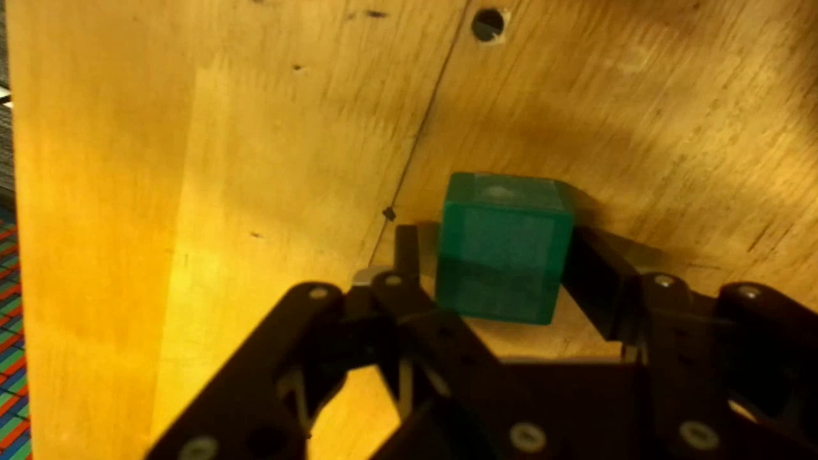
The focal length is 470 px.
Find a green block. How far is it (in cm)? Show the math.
Location: (501, 255)
Edge pixels: (495, 320), (512, 176)
Size in pixels = √((512 - 495)² + (320 - 176)²) = 145 px
True size ≈ 4.7 cm
Distance = focal length × true size / size in pixels = 470 × 4.7 / 145 = 15.2 cm
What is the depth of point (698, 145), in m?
0.147
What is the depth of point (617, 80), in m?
0.143
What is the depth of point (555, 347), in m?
0.185
